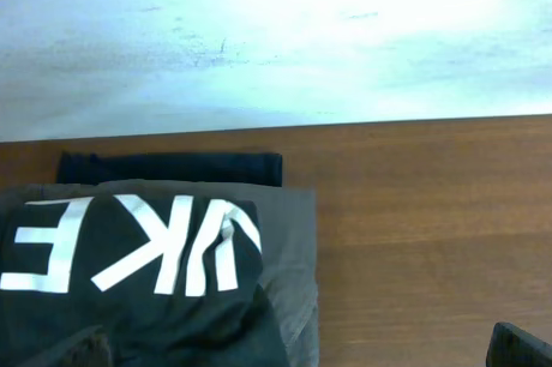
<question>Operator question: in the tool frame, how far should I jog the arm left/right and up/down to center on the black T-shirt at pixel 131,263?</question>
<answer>left 124 mm, down 88 mm</answer>
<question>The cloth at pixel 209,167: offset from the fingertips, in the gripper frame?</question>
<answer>left 103 mm, down 76 mm, forward 333 mm</answer>
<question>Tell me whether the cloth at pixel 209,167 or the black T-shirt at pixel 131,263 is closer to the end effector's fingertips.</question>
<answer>black T-shirt</answer>
